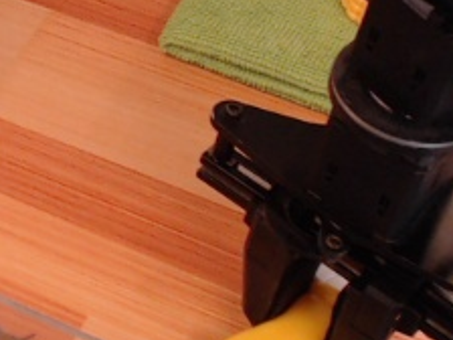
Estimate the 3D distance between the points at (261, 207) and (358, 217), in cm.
3.4
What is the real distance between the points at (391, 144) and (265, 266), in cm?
7.9
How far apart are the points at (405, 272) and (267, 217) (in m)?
0.04
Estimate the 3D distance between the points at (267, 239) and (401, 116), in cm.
7.2
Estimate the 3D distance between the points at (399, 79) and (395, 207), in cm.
4.1
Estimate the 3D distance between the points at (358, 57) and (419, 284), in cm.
7.2
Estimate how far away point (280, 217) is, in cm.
35.6
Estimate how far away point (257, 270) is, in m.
0.37
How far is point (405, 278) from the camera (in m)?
0.34
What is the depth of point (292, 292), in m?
0.39
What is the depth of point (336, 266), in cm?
35.8
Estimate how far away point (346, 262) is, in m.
0.35
